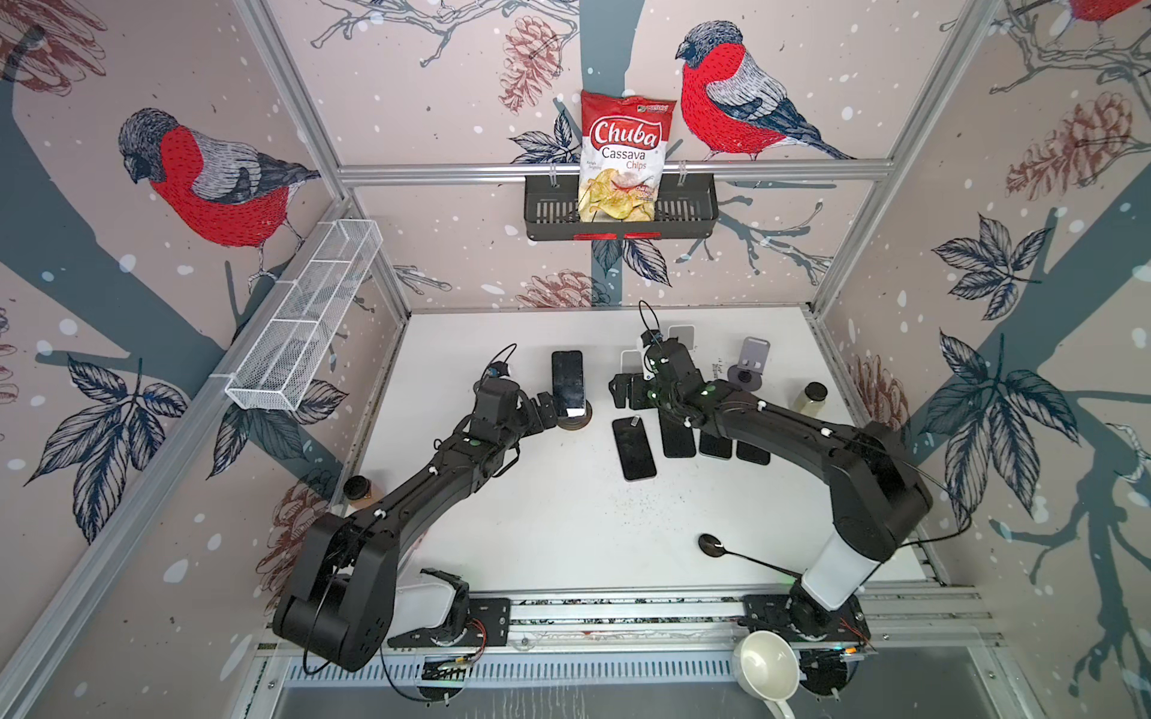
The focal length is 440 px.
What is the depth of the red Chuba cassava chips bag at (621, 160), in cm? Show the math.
Physical span: about 16.4 cm
Endpoints: (580, 155), (662, 164)
Span in pixels = sqrt((662 - 580)^2 + (164 - 155)^2) = 82 px
Depth = focal length * physical span / span in pixels = 440 * 16.4 / 82 = 88.0 cm
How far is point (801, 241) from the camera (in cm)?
111.1
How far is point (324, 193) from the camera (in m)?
0.95
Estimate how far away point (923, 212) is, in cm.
101.0
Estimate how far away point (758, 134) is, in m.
0.92
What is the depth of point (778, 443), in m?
0.55
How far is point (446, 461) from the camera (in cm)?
59.2
